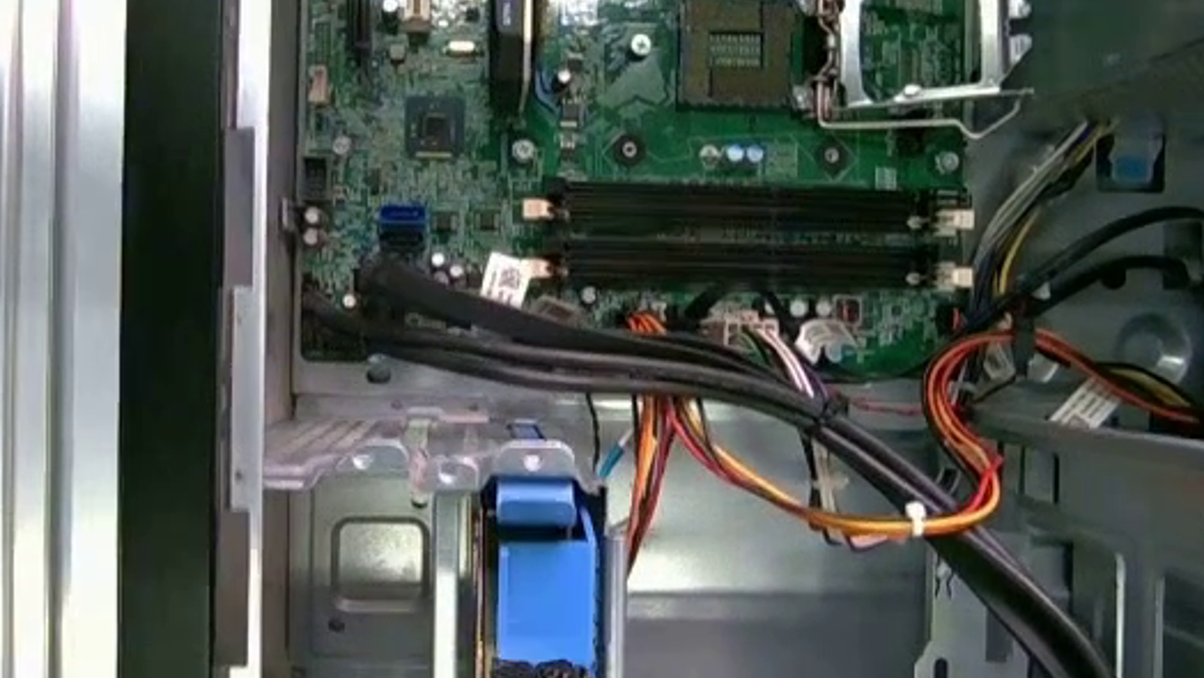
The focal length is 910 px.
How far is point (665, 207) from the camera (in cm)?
32.9
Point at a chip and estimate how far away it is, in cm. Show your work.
Pixel: (736, 51)
Endpoints: (678, 50), (791, 54)
Size in pixels = √((791 − 678)² + (54 − 50)²) = 113 px
Real size ≈ 4.1 cm
Depth = focal length × real size / size in pixels = 910 × 4.1 / 113 = 33.0 cm
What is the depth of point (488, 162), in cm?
33.3
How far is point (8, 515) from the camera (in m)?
0.348
